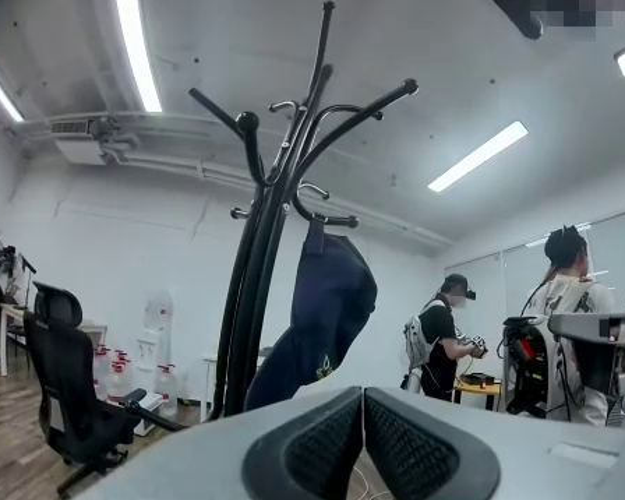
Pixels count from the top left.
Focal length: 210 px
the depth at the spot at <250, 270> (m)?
It's roughly 0.28 m from the lens.
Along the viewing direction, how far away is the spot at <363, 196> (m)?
It's roughly 3.34 m from the lens.
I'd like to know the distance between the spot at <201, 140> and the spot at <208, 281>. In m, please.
About 2.04 m apart.
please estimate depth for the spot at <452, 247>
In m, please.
3.27 m from the camera.
